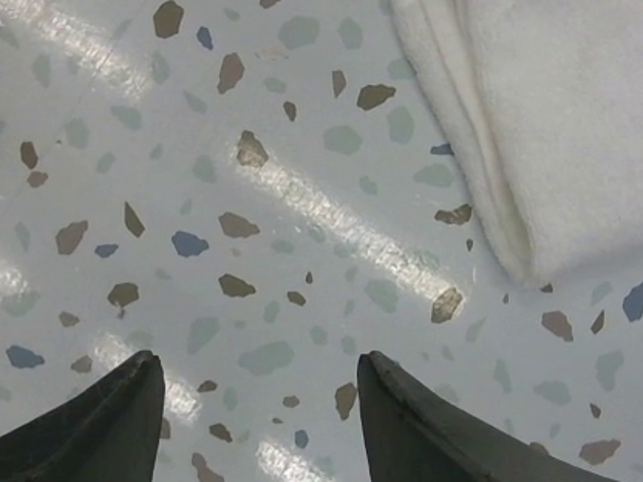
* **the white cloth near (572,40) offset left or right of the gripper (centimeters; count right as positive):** 15
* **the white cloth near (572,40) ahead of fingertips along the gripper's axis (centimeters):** 19
